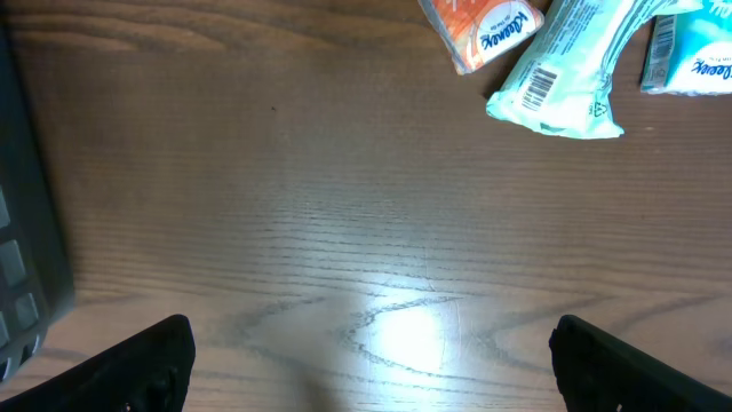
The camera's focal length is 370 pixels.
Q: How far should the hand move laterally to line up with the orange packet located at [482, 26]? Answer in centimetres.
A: right 6.4
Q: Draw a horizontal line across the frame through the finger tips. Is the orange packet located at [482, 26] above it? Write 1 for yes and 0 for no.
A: 1
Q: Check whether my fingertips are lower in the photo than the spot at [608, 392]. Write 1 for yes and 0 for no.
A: 0
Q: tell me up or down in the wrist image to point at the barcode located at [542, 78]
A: up
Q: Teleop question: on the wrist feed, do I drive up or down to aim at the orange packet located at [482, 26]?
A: up
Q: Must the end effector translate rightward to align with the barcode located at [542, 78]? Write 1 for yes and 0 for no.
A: 1
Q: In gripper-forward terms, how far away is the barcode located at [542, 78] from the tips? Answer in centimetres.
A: 15.7
